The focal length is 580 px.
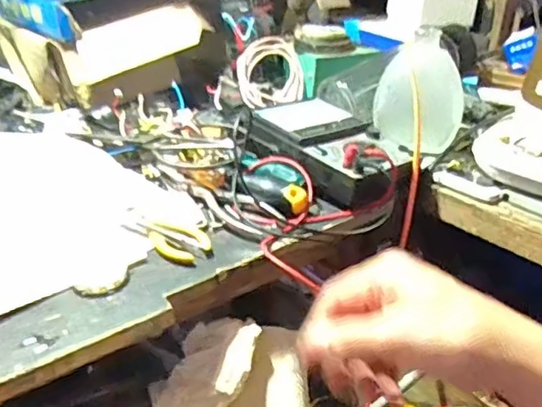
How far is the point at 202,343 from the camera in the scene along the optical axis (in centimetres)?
51.0

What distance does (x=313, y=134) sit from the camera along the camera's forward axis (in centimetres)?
59.4

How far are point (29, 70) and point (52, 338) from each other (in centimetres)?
47.9

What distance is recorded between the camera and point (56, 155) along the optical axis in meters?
0.593

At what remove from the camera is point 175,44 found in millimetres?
725

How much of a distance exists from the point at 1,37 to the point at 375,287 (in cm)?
65.5

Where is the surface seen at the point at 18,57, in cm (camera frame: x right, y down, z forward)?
(-33.7, -19.5, 77.2)

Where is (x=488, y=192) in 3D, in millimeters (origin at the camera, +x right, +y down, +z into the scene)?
(214, -11, 567)

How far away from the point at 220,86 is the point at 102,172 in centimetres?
22.2

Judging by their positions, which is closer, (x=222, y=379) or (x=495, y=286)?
(x=222, y=379)

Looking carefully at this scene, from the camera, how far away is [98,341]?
1.323 ft

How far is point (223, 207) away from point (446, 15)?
0.475 meters

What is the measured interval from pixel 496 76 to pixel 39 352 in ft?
2.115

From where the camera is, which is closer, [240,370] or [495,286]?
[240,370]

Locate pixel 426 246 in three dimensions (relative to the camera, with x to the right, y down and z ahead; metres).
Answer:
(0.241, 0.066, 0.896)

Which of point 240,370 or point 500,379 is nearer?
point 500,379

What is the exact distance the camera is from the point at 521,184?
1.806ft

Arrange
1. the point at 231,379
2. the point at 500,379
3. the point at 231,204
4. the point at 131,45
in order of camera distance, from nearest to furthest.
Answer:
the point at 500,379, the point at 231,379, the point at 231,204, the point at 131,45

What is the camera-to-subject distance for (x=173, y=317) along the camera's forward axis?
436mm

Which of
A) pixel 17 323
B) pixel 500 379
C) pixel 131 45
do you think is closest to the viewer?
pixel 500 379

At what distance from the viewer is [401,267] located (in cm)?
36.7

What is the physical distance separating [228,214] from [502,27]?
2.551ft

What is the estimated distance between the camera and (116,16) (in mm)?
768
